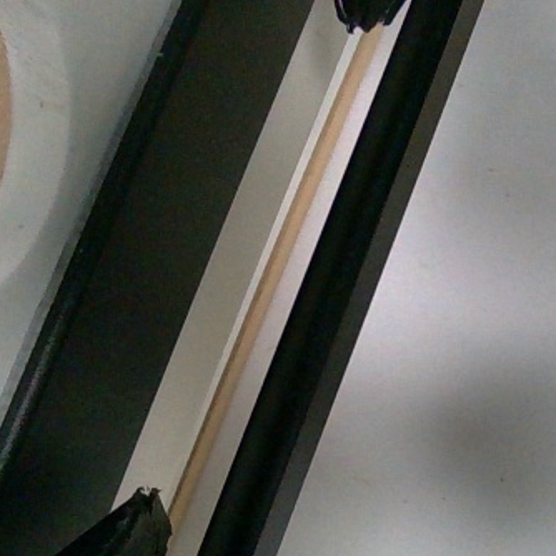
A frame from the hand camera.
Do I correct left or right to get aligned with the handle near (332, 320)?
left
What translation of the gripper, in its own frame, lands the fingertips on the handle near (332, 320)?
left by 1.3 cm, up by 2.8 cm and forward by 0.6 cm
